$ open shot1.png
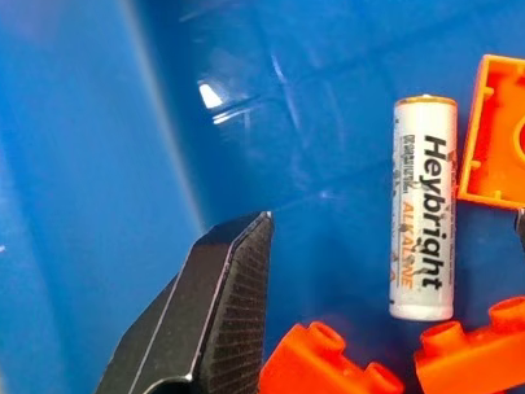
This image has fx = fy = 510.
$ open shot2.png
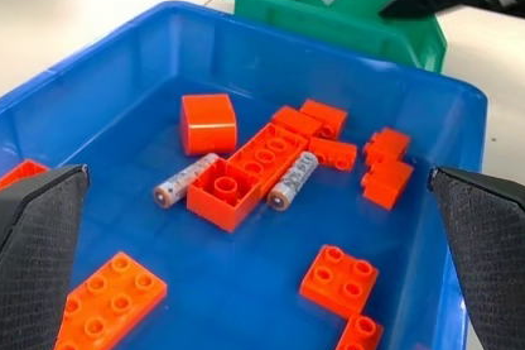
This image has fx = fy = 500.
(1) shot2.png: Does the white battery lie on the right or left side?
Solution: Left
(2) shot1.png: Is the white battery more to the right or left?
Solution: Right
